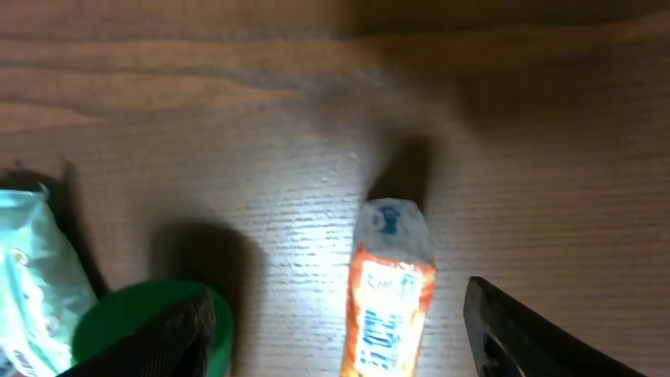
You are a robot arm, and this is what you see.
Q: how much further does the gripper need to advance to be level with the green packet located at (47, 296)
Measure in centimetres.
A: 5.9
Q: tool tip to the small orange packet located at (392, 267), in tool frame
Measure in centimetres. Count right and down and forward as positive.
A: 1.9, -0.5, 1.4
Q: what's the side-to-side gap from the fingers to the green packet located at (47, 296)
Measure in centimetres. Positive means right.
A: -14.4
